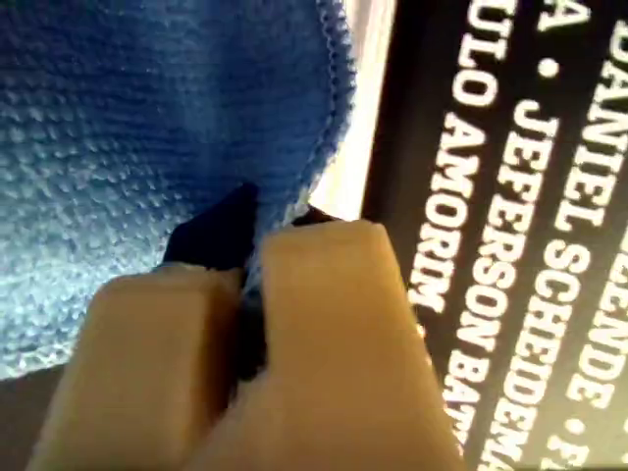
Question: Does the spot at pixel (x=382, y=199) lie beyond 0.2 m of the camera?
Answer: Yes

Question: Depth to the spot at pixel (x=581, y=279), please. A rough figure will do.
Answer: Its depth is about 0.35 m.

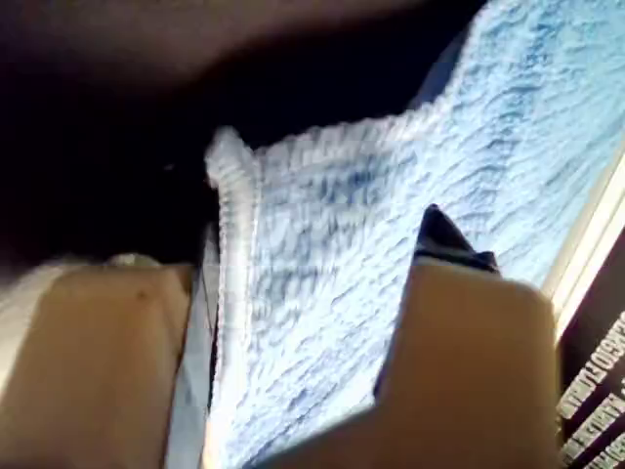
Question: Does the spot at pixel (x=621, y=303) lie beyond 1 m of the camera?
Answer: No

